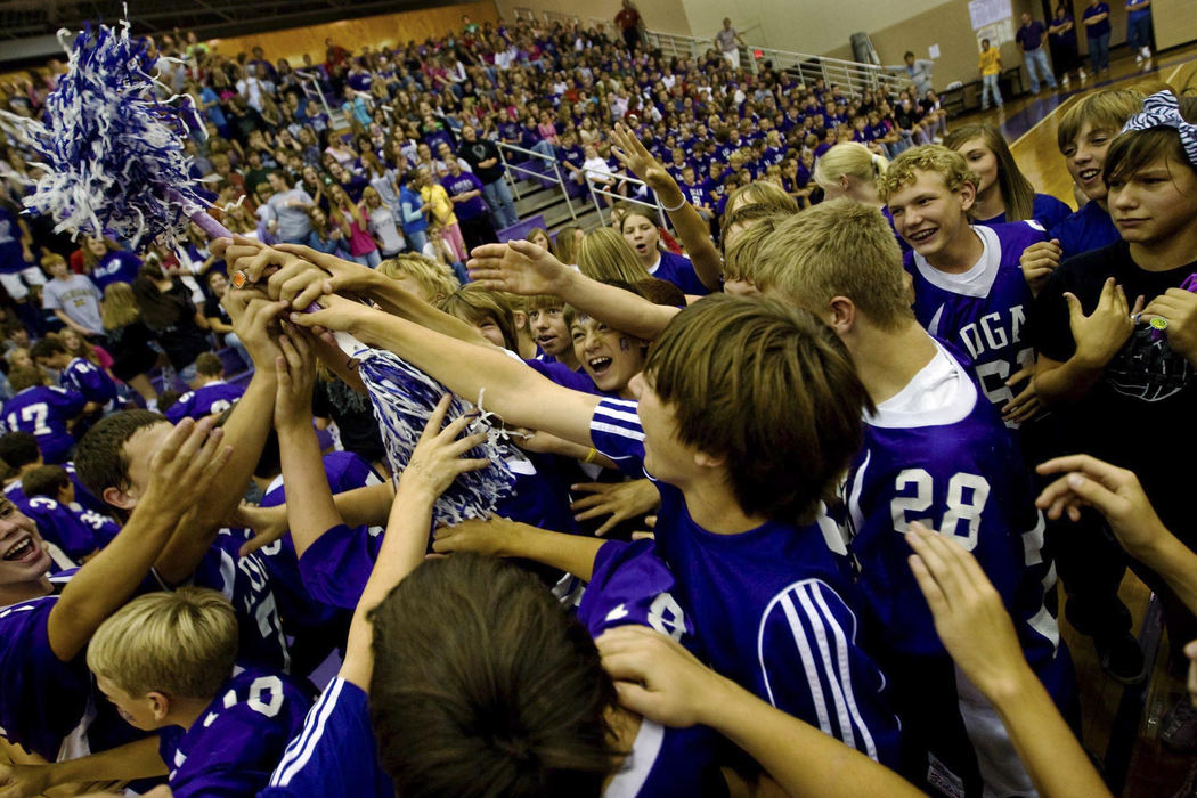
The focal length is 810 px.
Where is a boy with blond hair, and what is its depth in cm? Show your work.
Location: (966, 271)
Edge pixels: (913, 147), (1026, 417)
Apparent size = √((1026 − 913)² + (417 − 147)²) = 293 px
True size ≈ 59.9 cm
Distance from the camera = focal length × true size ÷ apparent size = 810 × 59.9 ÷ 293 = 165.6 cm
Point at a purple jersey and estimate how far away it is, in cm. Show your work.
Location: (766, 608)
Edge pixels: (597, 407), (895, 763)
Apparent size = √((895 − 597)² + (763 − 407)²) = 464 px
True size ≈ 51.7 cm
Distance from the camera = focal length × true size ÷ apparent size = 810 × 51.7 ÷ 464 = 90.3 cm
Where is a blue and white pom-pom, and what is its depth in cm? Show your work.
Location: (409, 420)
Edge pixels: (359, 348), (494, 511)
Apparent size = √((494 − 359)² + (511 − 348)²) = 212 px
True size ≈ 30.3 cm
Distance from the camera = focal length × true size ÷ apparent size = 810 × 30.3 ÷ 212 = 115.8 cm
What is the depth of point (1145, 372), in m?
1.325
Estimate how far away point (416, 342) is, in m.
1.141
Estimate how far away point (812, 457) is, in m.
0.899
